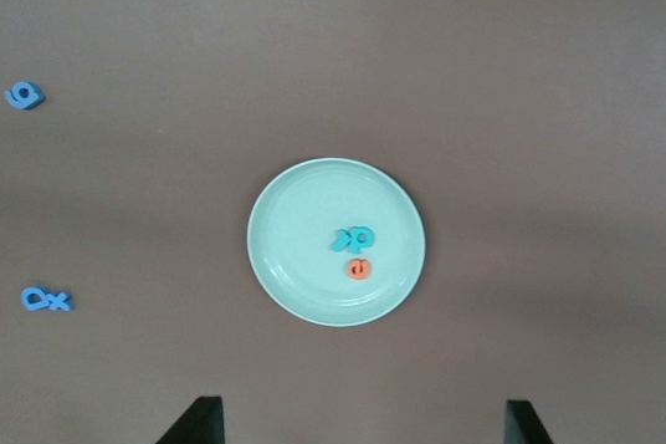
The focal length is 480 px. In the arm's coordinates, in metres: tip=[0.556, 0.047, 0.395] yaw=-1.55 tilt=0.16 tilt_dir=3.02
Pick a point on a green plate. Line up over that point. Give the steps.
Green plate: at (292, 277)
Going straight down, the gripper lands at: (394, 196)
Offset right in the picture ~ -0.123 m
Offset up in the picture ~ -0.098 m
Picture right, in the arm's axes = (cos(yaw), sin(yaw)) = (cos(-1.55), sin(-1.55)) = (0.021, -1.000)
Picture up, in the arm's axes = (-sin(yaw), cos(yaw)) = (1.000, 0.021)
Move = offset right * picture right + offset up * picture up = -0.123 * (0.021, -1.000) + (-0.098) * (1.000, 0.021) = (-0.101, 0.121) m
Target = tip + move = (0.556, 0.047) + (-0.101, 0.121) = (0.455, 0.168) m
Distance to move = sqrt((-0.101)**2 + 0.121**2) = 0.158 m
Lined up already (within 0.02 m)? 0.158 >= 0.02, so no
